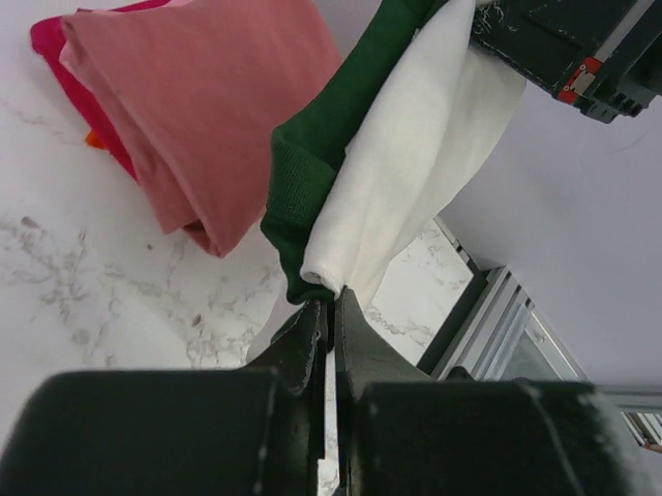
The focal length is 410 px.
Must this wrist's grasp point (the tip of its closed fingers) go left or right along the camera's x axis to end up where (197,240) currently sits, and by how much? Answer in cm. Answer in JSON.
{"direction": "left", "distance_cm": 12.4}

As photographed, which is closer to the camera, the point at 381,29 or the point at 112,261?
the point at 381,29

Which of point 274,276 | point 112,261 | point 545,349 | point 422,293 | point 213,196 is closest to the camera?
point 213,196

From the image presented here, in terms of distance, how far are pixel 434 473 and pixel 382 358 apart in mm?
56

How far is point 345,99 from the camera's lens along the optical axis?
0.181 metres

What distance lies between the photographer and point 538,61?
20.6cm

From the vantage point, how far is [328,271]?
13.8 cm

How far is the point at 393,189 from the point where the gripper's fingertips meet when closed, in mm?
54

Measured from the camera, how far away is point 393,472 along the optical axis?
0.098 feet

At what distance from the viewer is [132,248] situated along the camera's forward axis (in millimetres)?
378

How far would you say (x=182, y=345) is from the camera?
37.8 cm

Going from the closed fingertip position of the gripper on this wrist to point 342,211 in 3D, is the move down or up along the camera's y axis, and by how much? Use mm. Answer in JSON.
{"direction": "up", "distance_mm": 33}

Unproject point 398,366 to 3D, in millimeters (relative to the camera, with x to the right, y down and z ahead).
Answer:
(12, 23, 81)

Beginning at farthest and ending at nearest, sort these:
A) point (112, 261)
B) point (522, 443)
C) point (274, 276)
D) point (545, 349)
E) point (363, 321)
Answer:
point (545, 349)
point (274, 276)
point (112, 261)
point (363, 321)
point (522, 443)

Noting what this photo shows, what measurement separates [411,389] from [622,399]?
0.797 metres

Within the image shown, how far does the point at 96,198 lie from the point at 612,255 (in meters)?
0.626

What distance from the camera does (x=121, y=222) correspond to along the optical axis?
0.378 m

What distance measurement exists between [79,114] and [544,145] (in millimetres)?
530

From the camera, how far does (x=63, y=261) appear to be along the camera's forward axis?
1.132ft

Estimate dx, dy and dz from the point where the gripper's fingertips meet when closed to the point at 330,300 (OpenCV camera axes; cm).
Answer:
(0.0, -0.2, -1.5)

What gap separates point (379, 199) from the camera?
0.538ft

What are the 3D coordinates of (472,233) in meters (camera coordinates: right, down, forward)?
(0.224, -0.028, 0.672)

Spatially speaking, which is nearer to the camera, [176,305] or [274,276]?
[176,305]

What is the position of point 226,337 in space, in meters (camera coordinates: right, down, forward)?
(-0.110, 0.087, 0.402)

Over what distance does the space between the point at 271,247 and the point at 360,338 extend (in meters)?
0.366

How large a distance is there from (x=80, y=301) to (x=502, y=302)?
1.871 feet
